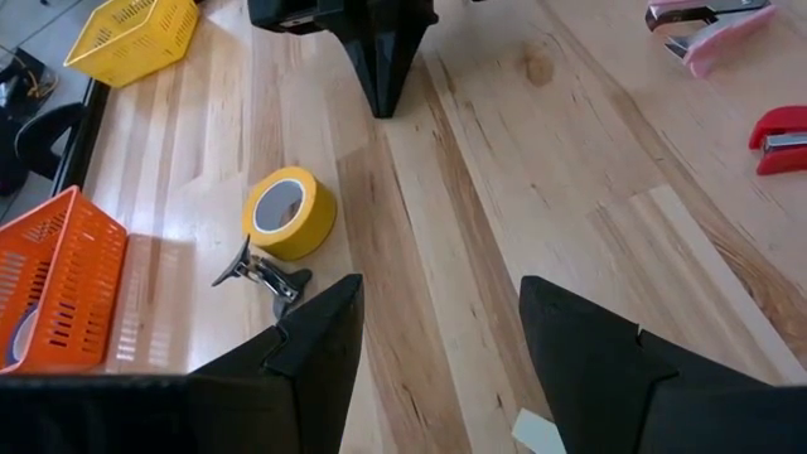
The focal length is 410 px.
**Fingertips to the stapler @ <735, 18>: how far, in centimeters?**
22.8 centimeters

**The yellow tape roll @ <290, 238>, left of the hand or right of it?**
Left

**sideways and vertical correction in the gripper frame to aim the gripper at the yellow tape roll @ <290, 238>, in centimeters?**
Left by 8.5 centimeters, then down by 3.8 centimeters

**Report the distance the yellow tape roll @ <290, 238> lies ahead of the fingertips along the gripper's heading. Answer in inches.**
5.8 inches

